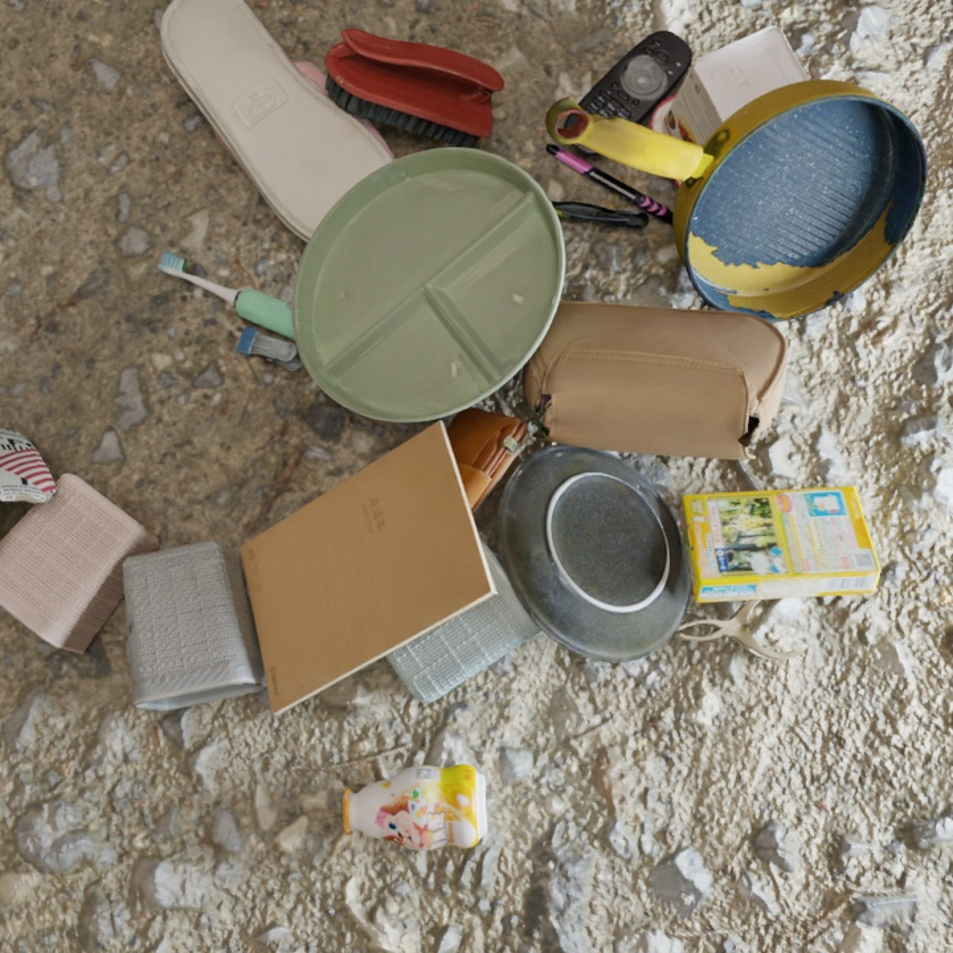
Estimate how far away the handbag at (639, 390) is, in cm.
94.2
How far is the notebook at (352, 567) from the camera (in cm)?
91.8
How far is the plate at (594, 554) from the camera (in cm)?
93.0
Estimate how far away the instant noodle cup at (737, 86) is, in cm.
98.2
